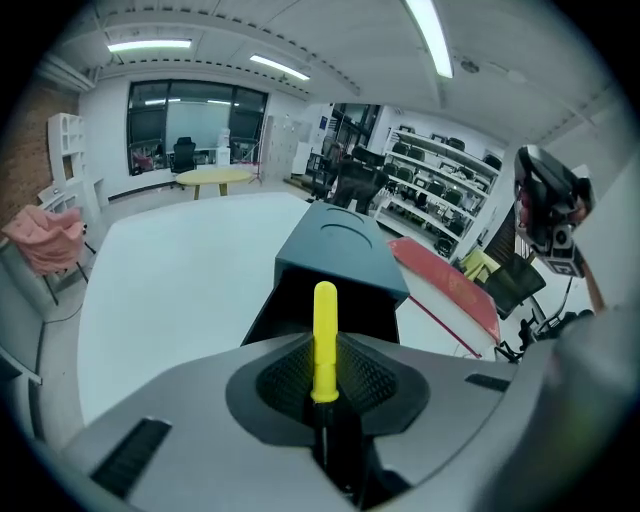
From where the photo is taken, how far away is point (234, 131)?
314.9 centimetres

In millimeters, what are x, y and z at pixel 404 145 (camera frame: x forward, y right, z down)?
(2240, 1547, -2124)

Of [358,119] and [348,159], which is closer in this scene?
[348,159]

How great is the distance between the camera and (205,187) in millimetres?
2851

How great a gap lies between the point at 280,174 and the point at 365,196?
378.9 centimetres

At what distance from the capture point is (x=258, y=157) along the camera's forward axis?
4.001m

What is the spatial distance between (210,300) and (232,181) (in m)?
1.041

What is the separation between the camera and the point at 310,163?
16.201ft

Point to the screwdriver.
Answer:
[325,331]

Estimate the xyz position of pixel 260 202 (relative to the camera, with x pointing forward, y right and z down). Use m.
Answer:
(0.436, -0.191, -0.174)

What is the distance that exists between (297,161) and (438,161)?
4.035 m

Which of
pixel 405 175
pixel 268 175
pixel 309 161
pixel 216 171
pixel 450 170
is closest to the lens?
pixel 216 171

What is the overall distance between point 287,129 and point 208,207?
482.6cm

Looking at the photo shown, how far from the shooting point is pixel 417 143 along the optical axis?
2195 millimetres

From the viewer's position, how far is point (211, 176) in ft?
2.916

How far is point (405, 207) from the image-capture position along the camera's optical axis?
265.0 centimetres

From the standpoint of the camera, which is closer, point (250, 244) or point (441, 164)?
point (250, 244)

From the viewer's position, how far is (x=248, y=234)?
11.71 inches
